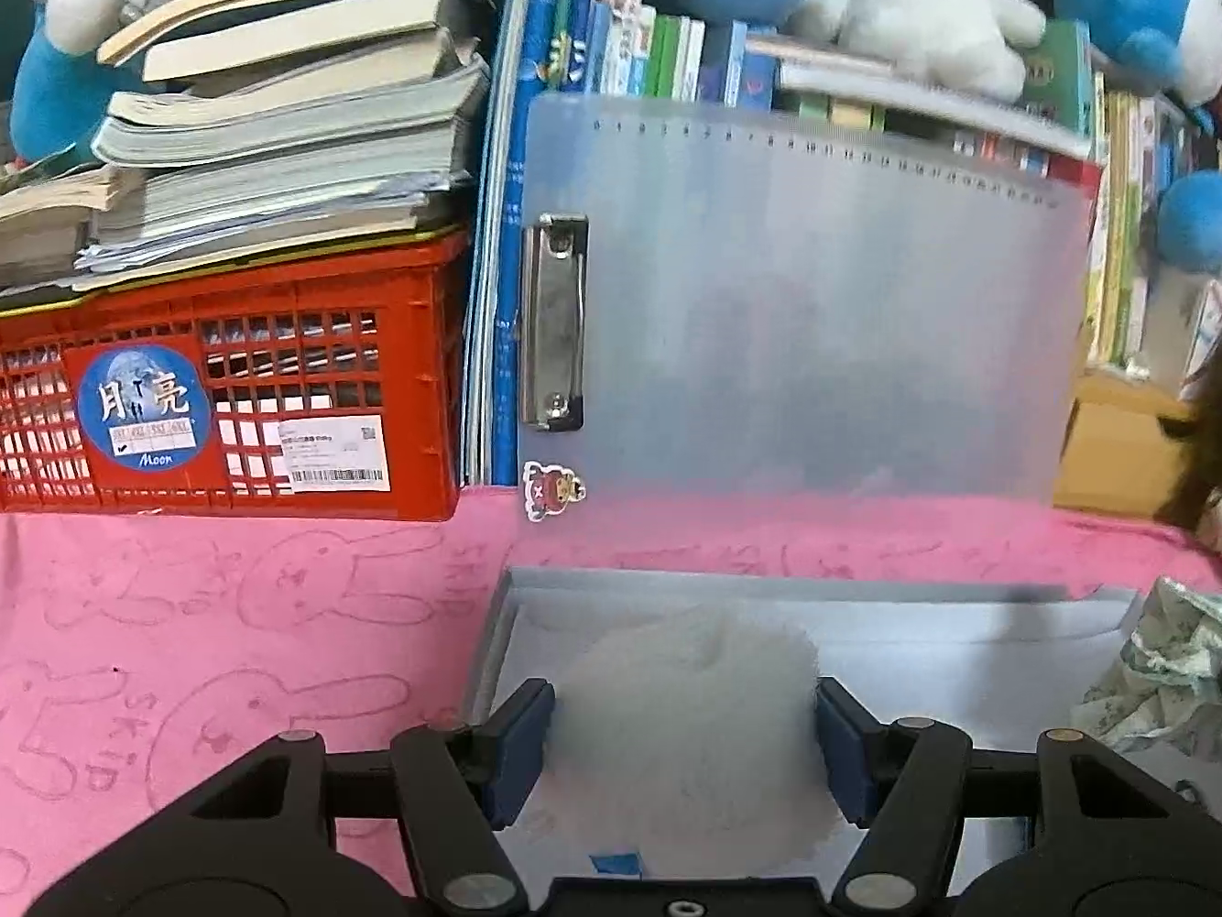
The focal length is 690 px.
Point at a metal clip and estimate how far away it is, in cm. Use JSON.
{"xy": [555, 322], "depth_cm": 29.9}
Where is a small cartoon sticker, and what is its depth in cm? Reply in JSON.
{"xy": [550, 492], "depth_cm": 32.9}
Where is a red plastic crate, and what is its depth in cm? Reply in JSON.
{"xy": [221, 382], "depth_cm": 29.2}
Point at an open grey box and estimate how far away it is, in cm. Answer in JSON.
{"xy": [963, 625], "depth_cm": 28.1}
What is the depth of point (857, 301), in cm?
33.7
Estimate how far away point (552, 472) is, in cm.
32.6
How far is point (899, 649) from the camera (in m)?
0.277
